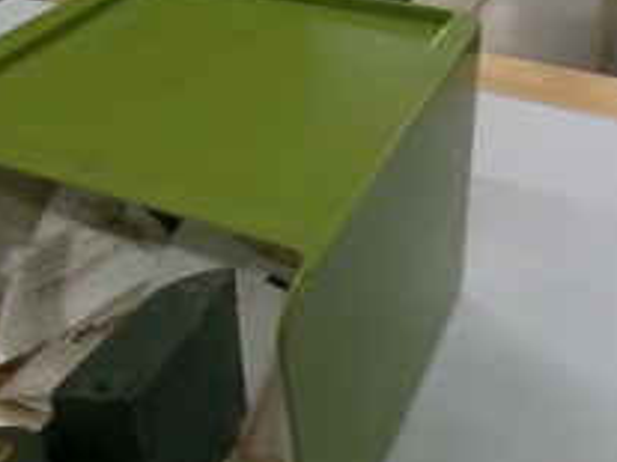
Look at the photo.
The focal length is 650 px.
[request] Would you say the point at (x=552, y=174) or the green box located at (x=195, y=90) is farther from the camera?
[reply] The point at (x=552, y=174).
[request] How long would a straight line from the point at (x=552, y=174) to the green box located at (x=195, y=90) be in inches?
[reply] 8.8in.
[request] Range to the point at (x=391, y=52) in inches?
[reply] 7.7in.
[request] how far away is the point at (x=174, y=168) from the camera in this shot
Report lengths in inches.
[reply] 6.3in.
